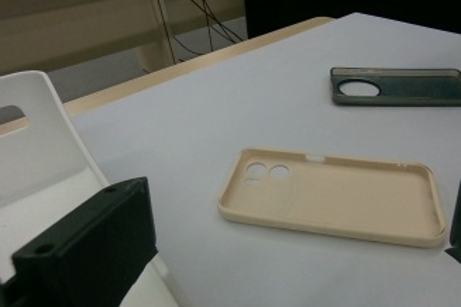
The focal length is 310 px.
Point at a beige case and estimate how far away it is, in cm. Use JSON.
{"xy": [336, 197], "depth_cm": 25.3}
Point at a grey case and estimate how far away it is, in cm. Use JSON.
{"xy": [405, 85], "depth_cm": 38.5}
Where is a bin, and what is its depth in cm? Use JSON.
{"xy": [27, 165], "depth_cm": 26.3}
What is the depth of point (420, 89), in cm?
37.7
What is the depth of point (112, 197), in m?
0.07
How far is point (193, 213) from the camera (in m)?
0.25
